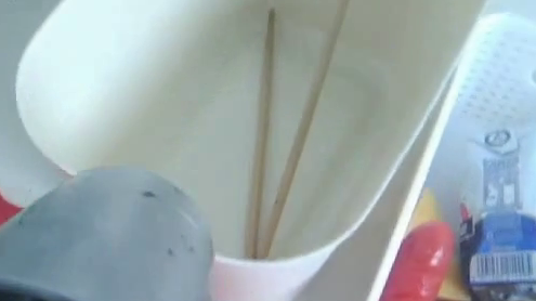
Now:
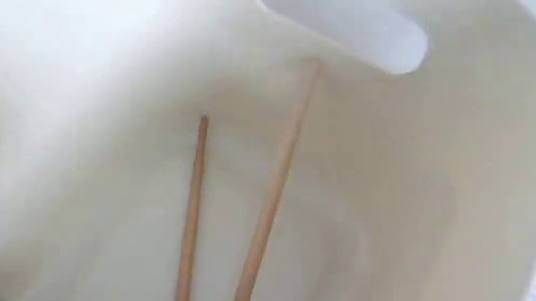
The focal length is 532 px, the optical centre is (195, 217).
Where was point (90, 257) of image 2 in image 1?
[200, 117]
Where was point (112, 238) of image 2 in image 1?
[213, 104]
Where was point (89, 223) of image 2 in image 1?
[196, 95]
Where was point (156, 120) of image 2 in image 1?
[235, 16]
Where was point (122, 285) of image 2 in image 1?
[225, 134]
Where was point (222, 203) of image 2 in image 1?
[290, 71]
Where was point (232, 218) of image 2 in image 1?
[298, 81]
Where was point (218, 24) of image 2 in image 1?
out of view
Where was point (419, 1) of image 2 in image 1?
out of view
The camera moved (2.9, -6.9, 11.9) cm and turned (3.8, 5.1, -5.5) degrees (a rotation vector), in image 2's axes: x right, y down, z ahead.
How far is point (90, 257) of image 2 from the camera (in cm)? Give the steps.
In image 1: (200, 117)
Lens distortion: small
Corrected for the turn = (200, 117) rotated by (-3.8, -5.1, 5.5) degrees = (161, 152)
Disparity in y = 152 − 257 = -105 px
Pixels from centre = 152 − 217 = -65 px
Depth = (focal length × move down − pixels from centre × move ahead) ÷ disparity = (532 × (-6.9) − (-65) × 11.9) ÷ (-105) = (-3670.8 − (-773.5)) ÷ (-105) = -2897.3 ÷ (-105) = 27.6 cm
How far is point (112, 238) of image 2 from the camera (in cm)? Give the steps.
In image 1: (213, 104)
Lens distortion: small
Corrected for the turn = (213, 104) rotated by (-3.8, -5.1, 5.5) degrees = (175, 140)
Disparity in y = 140 − 238 = -98 px
Pixels from centre = 140 − 217 = -77 px
Depth = (focal length × move down − pixels from centre × move ahead) ÷ disparity = (532 × (-6.9) − (-77) × 11.9) ÷ (-98) = (-3670.8 − (-916.3)) ÷ (-98) = -2754.5 ÷ (-98) = 28.1 cm
